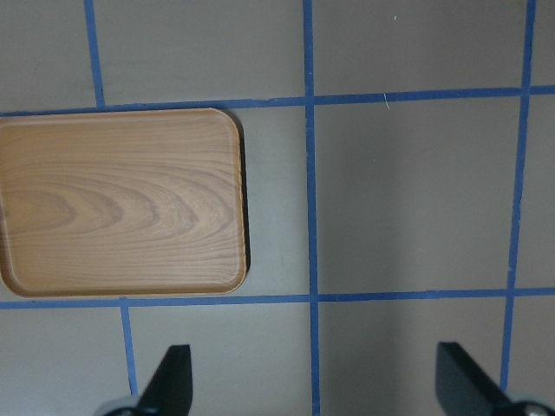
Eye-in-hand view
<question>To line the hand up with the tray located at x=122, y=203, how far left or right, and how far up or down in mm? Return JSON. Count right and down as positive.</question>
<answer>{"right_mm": -204, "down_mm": -30}</answer>
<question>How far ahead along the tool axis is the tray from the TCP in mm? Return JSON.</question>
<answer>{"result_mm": 333}</answer>
